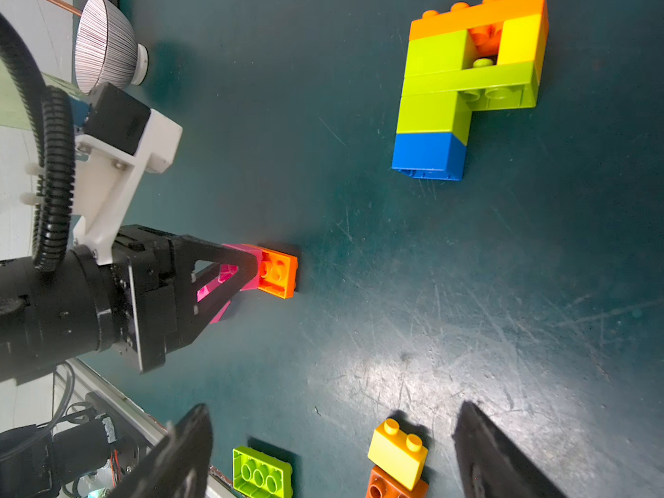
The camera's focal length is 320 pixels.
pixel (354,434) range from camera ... 23.7 cm.
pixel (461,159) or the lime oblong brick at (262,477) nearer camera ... Pixel (461,159).
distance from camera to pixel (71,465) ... 41.4 cm.
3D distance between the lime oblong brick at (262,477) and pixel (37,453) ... 31.9 cm.
